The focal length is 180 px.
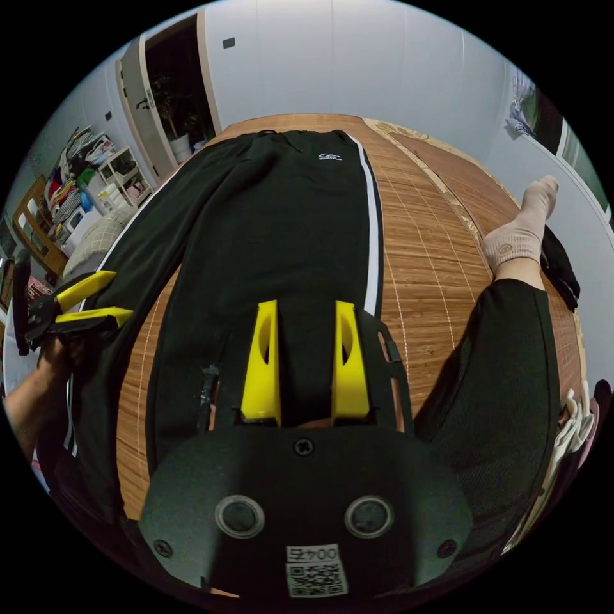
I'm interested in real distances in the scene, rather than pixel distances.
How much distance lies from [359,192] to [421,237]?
16.8cm

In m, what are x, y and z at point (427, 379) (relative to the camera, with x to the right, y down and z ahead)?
(0.168, 0.096, 0.209)

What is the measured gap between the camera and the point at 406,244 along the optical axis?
299 millimetres

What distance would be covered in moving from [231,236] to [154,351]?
0.238m

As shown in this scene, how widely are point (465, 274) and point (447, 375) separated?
0.695 ft

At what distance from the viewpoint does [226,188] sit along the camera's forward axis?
0.317 metres

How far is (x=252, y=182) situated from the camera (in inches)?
13.61

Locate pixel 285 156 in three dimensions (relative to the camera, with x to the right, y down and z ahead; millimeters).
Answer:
(-69, -472, 422)

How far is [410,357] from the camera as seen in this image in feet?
0.728

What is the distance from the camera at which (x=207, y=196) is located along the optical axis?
307mm

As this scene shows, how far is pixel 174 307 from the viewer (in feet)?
0.771

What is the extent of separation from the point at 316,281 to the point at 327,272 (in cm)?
2.3

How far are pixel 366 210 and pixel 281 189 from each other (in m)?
0.193

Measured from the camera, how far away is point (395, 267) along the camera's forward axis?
0.278 meters

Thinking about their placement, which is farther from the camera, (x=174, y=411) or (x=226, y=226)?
(x=226, y=226)

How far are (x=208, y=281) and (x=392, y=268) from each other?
301 millimetres

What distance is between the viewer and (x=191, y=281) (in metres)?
0.252

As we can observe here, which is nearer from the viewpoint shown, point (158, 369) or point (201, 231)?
point (158, 369)

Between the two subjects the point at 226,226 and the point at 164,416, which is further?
the point at 226,226

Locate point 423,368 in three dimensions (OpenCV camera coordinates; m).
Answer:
(0.163, 0.081, 0.216)

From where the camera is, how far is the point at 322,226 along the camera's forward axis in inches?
11.76
